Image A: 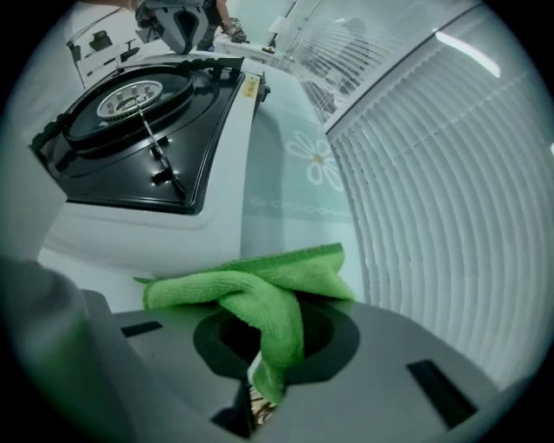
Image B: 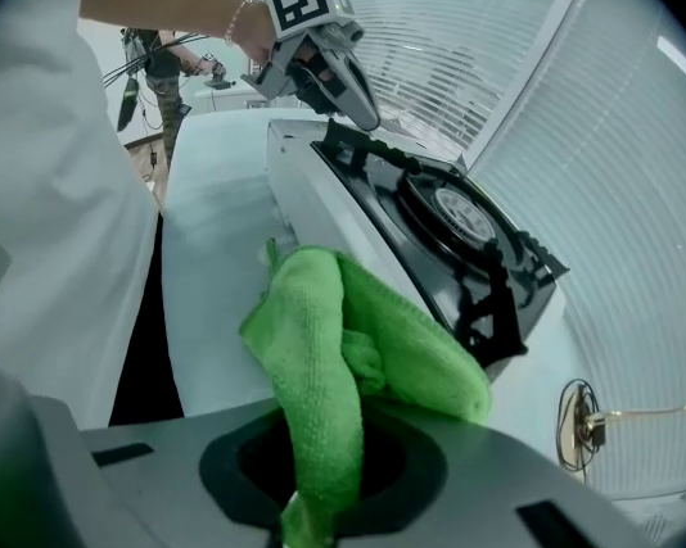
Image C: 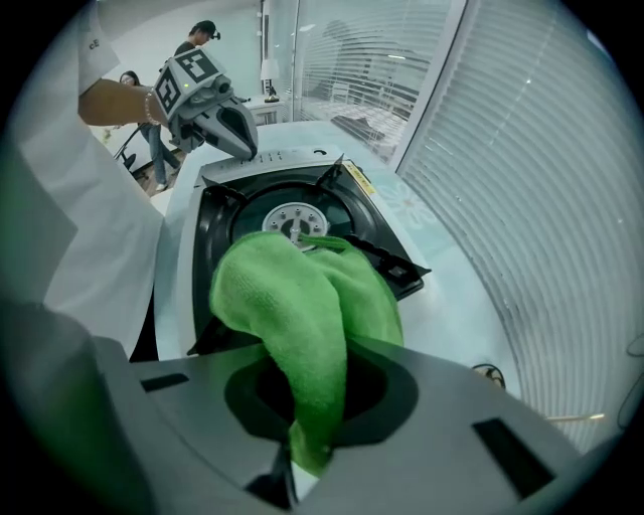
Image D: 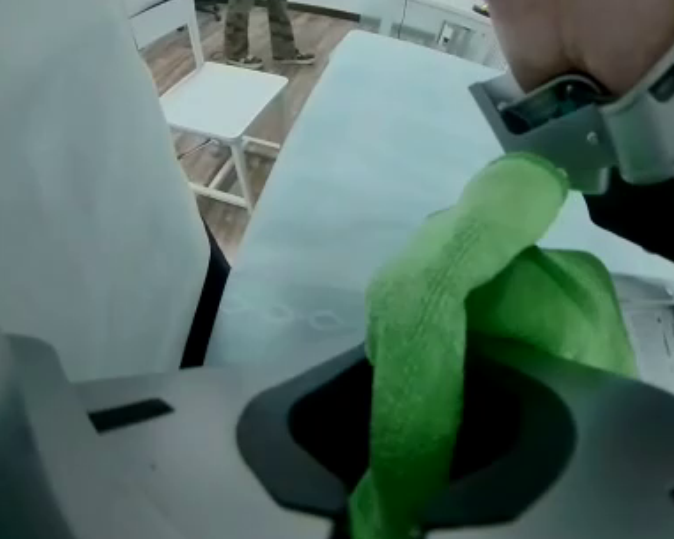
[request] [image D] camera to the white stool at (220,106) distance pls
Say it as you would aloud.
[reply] Thirty-one inches.
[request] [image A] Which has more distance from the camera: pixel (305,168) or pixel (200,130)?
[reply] Pixel (305,168).
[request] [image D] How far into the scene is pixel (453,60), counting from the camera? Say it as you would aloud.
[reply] Thirteen inches.
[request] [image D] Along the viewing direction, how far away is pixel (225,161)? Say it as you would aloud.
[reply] Fifty inches.
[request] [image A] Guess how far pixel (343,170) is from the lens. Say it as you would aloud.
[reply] Eleven inches.
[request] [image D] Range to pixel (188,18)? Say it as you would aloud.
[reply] Twenty-seven inches.
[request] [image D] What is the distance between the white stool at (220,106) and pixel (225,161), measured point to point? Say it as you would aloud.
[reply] Twenty inches.
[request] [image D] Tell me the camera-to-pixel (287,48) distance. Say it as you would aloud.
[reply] Sixty-four inches.
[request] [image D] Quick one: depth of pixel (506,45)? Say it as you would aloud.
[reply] Three inches.
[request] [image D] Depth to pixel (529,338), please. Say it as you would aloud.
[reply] Three inches.
